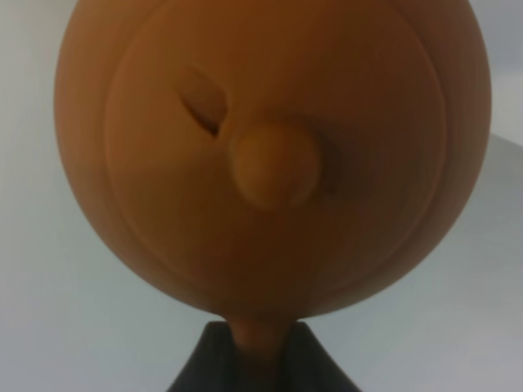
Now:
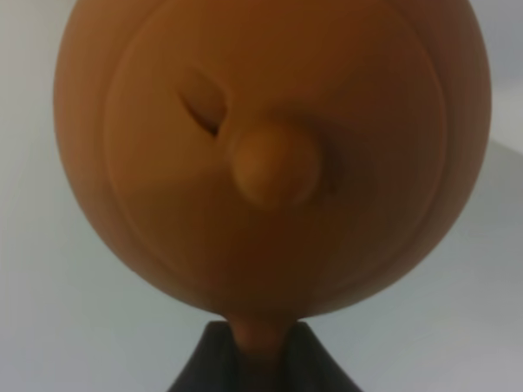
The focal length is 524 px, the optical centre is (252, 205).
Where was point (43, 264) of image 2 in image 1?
[20, 267]
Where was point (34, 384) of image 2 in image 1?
[19, 388]
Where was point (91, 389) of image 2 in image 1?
[77, 390]
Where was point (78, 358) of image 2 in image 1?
[62, 360]
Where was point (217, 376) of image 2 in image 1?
on the gripper
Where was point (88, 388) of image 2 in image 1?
[74, 390]
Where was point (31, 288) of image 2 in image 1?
[9, 292]
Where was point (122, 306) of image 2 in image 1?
[104, 306]
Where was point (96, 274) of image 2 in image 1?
[75, 275]
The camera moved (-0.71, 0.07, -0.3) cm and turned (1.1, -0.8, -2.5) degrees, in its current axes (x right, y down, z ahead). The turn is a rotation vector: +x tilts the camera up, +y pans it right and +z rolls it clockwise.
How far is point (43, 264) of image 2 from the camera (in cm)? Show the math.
Same point in image 1: (20, 267)
Lens distortion: small
With the camera's turn undone = (20, 267) rotated by (-1.1, 0.8, 2.5) degrees = (25, 267)
Disparity in x = 25 - 43 = -18 px
Pixels from centre = 25 - 252 = -227 px
Depth = (focal length · move right - pixels from centre · move ahead) / disparity = (524 · (-0.71) - (-227) · (-0.3)) / (-18) = (-372.04 - 68.1) / (-18) = -440.14 / (-18) = 24.5 cm
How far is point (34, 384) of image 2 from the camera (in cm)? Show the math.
Same point in image 1: (19, 388)
Lens distortion: small
With the camera's turn undone = (19, 388) rotated by (-1.1, 0.8, 2.5) degrees = (18, 388)
Disparity in x = 18 - 34 = -16 px
Pixels from centre = 18 - 252 = -234 px
Depth = (focal length · move right - pixels from centre · move ahead) / disparity = (524 · (-0.71) - (-234) · (-0.3)) / (-16) = (-372.04 - 70.2) / (-16) = -442.24 / (-16) = 27.6 cm
